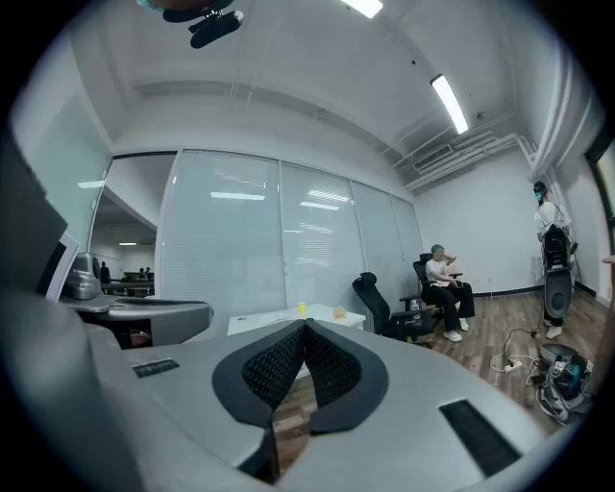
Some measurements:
is the point at (238, 263) behind the point at (274, 115) depth-wise
Format: JSON
=> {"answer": false}
is the point at (300, 165) behind the point at (195, 250) depth-wise
Format: JSON
=> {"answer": true}
is the point at (343, 262) behind the point at (208, 211) depth-wise
Format: JSON
=> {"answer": true}
Roughly how far is the point at (300, 165) from the point at (208, 211) in the actual scene, in meters? Format: JSON
=> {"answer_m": 1.15}
Depth reading at the point at (354, 283), in meters? Format: JSON
=> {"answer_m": 1.40}
Using depth, how far is the point at (354, 283) from the point at (274, 115), in meters? Format: JSON
=> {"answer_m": 2.43}
